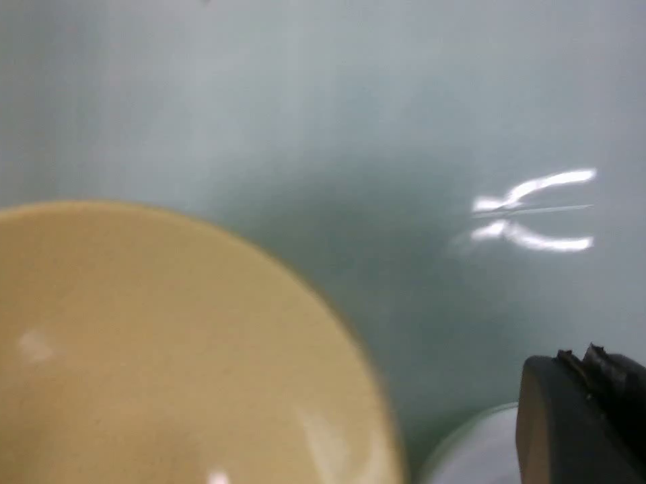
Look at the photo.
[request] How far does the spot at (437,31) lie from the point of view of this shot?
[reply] Around 0.325 m.
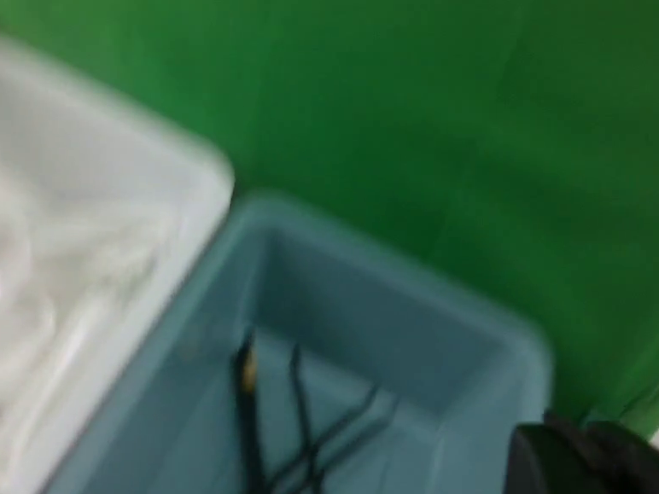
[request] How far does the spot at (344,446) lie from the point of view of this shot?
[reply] Around 0.563 m.
